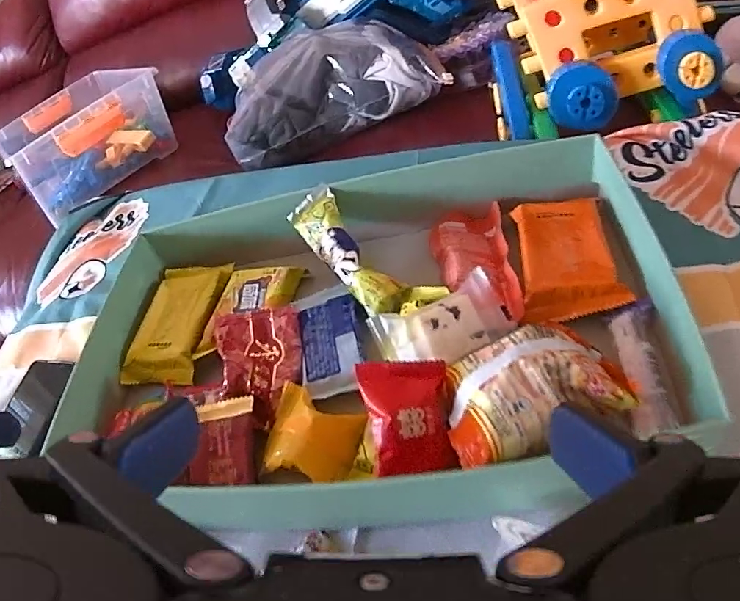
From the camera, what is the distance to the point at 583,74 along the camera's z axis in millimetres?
448

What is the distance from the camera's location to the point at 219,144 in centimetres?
80.0

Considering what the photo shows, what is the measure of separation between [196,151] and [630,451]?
0.822 metres

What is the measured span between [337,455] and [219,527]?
3.26 inches

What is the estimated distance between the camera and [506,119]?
1.692 ft

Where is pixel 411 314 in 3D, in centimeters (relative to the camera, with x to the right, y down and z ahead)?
(2.3, 0.8, 30.5)

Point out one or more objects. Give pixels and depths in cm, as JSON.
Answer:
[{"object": "red packet", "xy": [401, 425], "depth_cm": 26.4}, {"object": "orange packet", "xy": [564, 260], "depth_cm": 32.6}, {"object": "teal box", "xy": [661, 268], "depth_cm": 27.0}]

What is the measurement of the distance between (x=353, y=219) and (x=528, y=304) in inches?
6.27

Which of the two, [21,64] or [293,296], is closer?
[293,296]

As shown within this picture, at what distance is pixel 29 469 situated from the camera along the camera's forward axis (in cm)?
7.5

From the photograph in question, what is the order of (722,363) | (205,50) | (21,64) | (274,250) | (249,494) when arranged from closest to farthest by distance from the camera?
(249,494) < (722,363) < (274,250) < (205,50) < (21,64)

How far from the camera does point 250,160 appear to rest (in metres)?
0.645

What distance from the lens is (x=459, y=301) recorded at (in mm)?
306

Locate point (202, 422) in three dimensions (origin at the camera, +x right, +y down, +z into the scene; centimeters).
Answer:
(-10.1, 7.4, 31.3)

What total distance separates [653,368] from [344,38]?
0.556 meters

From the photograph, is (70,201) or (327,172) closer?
(327,172)

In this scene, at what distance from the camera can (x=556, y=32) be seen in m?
0.443

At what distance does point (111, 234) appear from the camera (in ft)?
1.862
